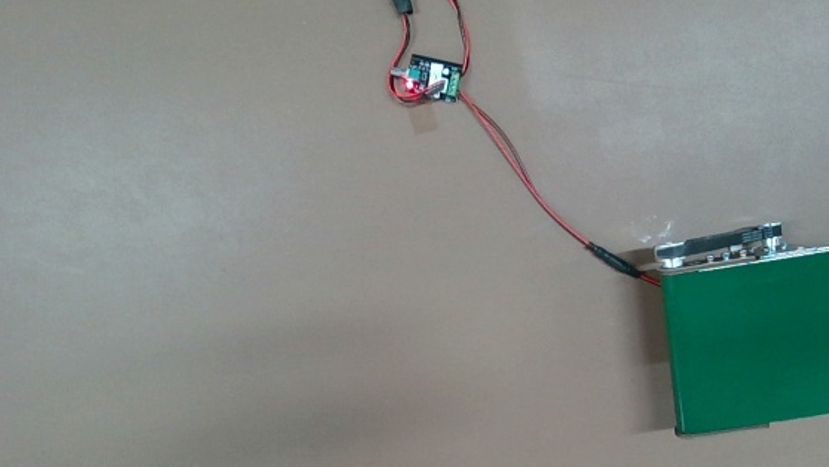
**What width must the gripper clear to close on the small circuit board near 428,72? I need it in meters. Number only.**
0.048

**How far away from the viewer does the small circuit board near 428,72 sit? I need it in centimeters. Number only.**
53.0

